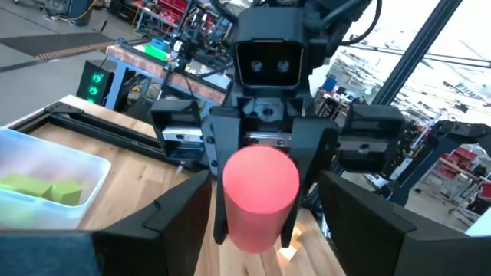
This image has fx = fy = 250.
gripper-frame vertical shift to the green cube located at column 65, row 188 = 14.9 centimetres down.
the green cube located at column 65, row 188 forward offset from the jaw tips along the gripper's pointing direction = 24.0 centimetres.
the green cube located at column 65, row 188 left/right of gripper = Left.
